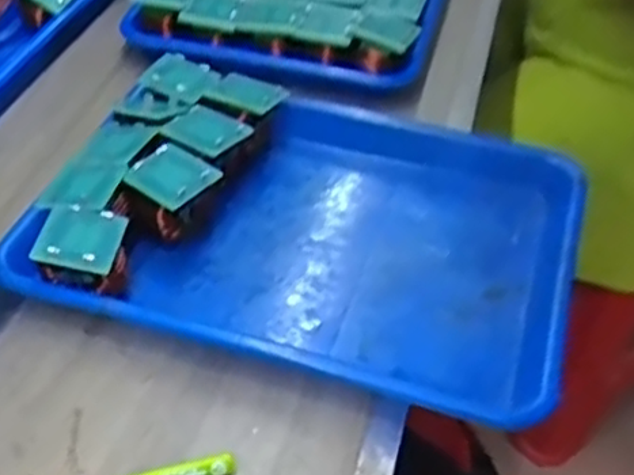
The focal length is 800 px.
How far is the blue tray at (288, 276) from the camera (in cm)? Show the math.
Edges: (10, 228), (562, 386)
True size ≈ 36.9 cm
Size in pixels = √((562 − 10)² + (386 − 228)²) = 574 px
Depth = focal length × true size / size in pixels = 800 × 36.9 / 574 = 51.4 cm
